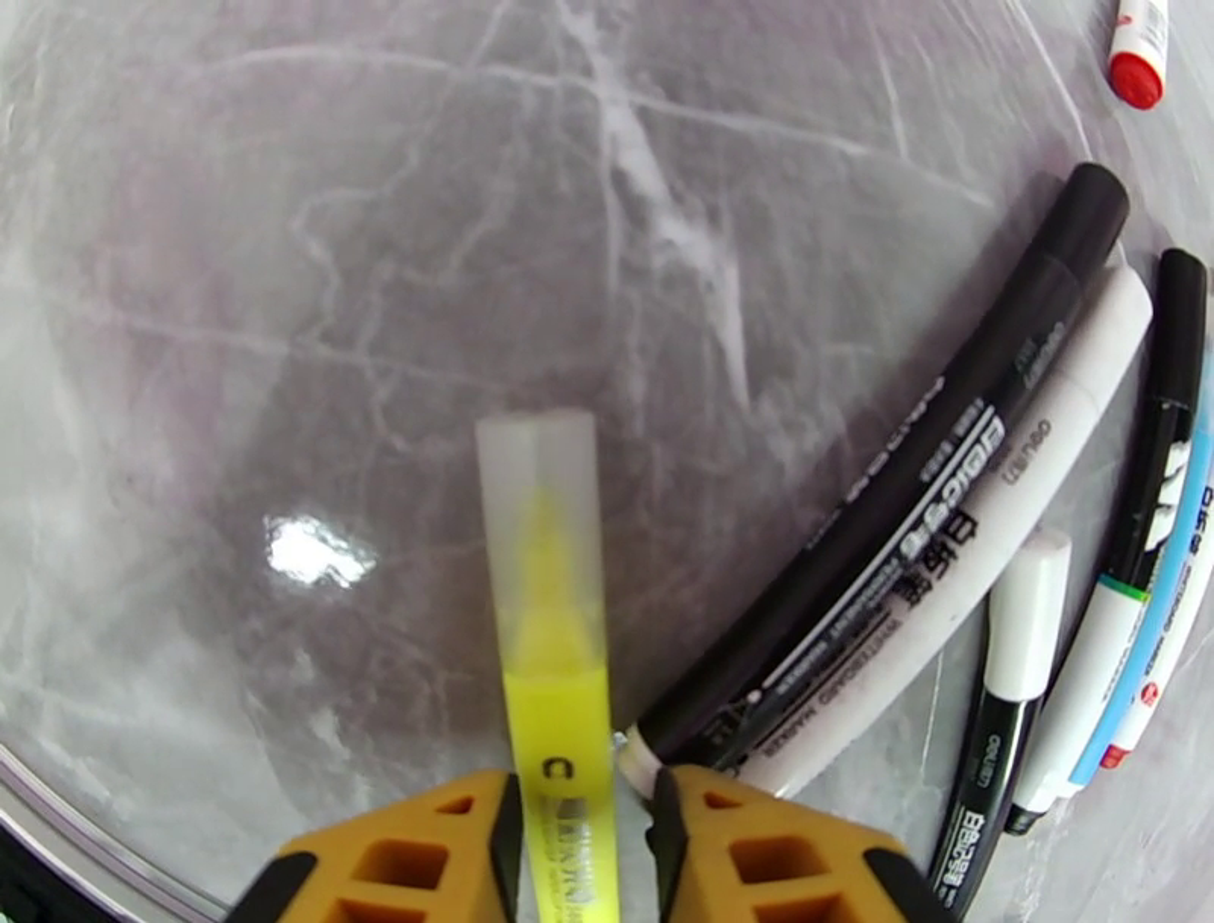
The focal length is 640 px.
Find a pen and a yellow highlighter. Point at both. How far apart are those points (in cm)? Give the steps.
Pen: pixel (1026, 603), depth ≈ 9.3 cm
Yellow highlighter: pixel (537, 456), depth ≈ 7.8 cm
Gap in the image plane ≈ 8.9 cm
Depth gap = 9.3 − 7.8 = 1.5 cm
Distance = √(gap in the image plane² + depth gap²) = √(8.9² + 1.5²) = 9.0 cm
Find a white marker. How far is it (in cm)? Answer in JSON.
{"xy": [1009, 498], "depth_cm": 8.7}
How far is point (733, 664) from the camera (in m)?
0.09
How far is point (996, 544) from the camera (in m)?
0.09
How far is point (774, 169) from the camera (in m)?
0.09
